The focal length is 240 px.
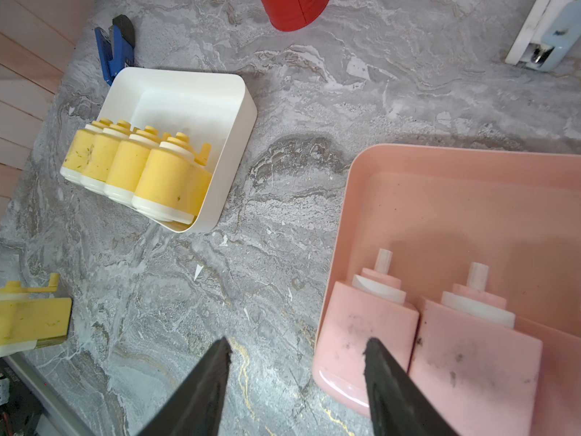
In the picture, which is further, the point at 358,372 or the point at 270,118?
the point at 270,118

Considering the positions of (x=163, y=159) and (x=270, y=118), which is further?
(x=270, y=118)

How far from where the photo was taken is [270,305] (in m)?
0.258

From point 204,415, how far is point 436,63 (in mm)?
313

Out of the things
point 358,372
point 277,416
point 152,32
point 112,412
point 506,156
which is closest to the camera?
point 358,372

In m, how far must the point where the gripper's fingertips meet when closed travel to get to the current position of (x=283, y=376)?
0.171

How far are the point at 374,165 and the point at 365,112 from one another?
0.069 metres

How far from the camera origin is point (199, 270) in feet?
0.995

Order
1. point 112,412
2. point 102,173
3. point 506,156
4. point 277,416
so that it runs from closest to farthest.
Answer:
point 506,156 → point 277,416 → point 102,173 → point 112,412

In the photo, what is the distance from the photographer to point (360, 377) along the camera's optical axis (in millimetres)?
141

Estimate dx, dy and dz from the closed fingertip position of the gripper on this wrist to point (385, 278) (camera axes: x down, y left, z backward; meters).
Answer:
(-0.013, -0.058, -0.060)

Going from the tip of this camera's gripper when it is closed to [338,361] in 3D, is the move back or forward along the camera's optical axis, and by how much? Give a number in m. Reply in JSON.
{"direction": "forward", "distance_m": 0.052}

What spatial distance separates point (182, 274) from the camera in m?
0.313

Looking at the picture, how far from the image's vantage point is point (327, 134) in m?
0.273

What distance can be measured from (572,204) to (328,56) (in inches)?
10.49

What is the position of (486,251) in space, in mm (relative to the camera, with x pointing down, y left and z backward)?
(25, -159, -193)

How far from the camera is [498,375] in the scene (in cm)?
11.8

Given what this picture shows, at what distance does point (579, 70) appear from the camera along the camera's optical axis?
0.193 metres

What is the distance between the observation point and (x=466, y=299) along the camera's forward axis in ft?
0.442

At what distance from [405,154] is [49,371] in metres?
0.549

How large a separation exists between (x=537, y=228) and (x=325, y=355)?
0.187m

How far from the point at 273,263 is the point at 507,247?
0.679ft

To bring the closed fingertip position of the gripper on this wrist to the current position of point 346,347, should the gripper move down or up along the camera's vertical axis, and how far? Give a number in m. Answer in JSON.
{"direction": "down", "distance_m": 0.024}

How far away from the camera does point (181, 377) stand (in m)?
0.282

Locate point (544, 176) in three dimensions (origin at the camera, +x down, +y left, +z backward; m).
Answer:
(-0.029, -0.190, -0.176)

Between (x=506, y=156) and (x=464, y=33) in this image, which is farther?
(x=464, y=33)

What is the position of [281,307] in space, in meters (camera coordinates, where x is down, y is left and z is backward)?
(0.086, 0.009, -0.254)
